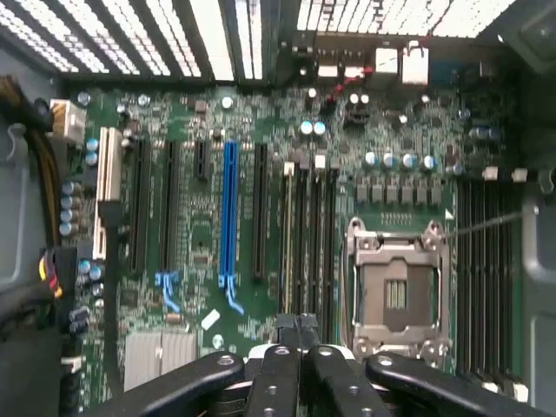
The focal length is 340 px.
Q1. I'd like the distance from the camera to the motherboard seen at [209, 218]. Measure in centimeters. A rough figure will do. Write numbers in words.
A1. Twenty-four centimetres

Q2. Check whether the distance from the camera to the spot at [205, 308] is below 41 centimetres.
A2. Yes

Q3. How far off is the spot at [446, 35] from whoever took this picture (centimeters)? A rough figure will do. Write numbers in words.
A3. Twenty-one centimetres

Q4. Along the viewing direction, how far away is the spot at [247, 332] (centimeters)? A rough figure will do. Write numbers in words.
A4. Twenty-three centimetres

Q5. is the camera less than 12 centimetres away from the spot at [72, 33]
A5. No

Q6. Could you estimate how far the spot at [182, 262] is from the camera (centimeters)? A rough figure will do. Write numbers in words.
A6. Twenty-four centimetres

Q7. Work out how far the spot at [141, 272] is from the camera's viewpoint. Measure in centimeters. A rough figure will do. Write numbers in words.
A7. Twenty-three centimetres

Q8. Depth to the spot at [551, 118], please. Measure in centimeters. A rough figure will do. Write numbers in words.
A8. Twenty-two centimetres

